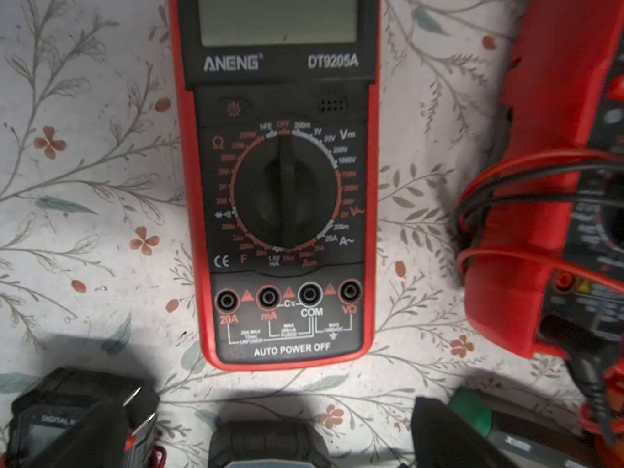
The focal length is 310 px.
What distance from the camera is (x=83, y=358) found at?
15.0 cm

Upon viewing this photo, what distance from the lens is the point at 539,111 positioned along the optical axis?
149 millimetres

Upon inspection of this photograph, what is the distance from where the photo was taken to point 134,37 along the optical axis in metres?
0.132

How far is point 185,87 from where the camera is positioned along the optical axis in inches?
4.64

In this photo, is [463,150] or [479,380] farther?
[479,380]

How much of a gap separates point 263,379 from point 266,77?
5.85 inches

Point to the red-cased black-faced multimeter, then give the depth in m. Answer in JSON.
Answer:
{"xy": [282, 171], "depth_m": 0.129}

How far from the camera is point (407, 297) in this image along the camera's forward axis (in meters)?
0.187

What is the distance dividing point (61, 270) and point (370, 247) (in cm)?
15.6

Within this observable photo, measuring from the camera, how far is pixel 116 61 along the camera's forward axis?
0.433ft

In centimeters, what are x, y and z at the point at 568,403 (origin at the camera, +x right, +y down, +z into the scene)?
(16.2, 10.3, 22.5)

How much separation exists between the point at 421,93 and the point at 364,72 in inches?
1.87

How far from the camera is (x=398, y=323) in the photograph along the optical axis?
0.618ft

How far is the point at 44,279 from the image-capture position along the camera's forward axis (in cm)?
13.9

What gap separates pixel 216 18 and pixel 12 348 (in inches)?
7.31

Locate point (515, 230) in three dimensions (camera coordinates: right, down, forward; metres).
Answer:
(0.087, -0.001, 0.152)

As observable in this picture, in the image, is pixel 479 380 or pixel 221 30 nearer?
pixel 221 30

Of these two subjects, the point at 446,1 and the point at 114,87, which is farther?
the point at 446,1
